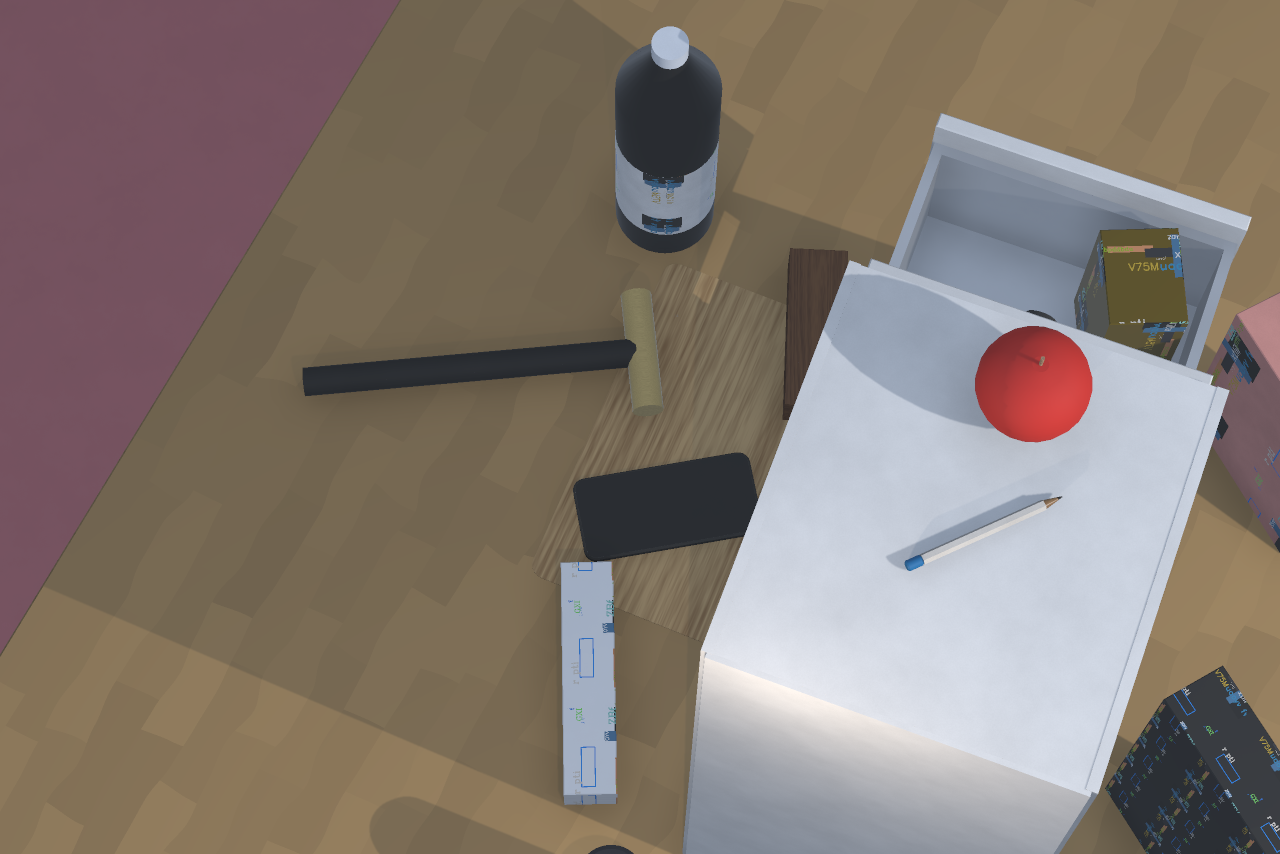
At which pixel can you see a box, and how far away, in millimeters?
[588, 683], 2416 millimeters

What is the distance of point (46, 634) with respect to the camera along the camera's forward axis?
246.7 cm

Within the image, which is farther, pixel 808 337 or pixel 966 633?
pixel 808 337

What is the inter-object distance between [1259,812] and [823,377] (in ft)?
1.669

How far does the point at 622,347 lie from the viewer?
2.534 metres

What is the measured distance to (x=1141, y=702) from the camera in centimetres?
245.1

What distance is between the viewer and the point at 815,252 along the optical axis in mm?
2551

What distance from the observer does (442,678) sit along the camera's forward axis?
2.455 m

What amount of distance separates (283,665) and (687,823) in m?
0.391

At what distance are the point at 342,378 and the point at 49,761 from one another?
0.408 m

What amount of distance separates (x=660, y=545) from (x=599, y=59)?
18.63 inches

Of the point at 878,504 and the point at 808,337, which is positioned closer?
the point at 878,504

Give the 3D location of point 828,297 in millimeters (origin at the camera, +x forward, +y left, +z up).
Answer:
(2536, -164, 113)

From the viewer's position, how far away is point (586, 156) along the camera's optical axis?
2.627 meters

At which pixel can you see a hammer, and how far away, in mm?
(516, 363), 2529 mm

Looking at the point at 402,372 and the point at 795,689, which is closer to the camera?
the point at 795,689

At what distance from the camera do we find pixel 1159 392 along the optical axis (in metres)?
1.908

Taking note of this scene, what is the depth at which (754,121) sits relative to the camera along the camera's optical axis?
2.641 meters

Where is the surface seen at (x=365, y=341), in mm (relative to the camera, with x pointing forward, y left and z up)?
(2563, 241, 75)
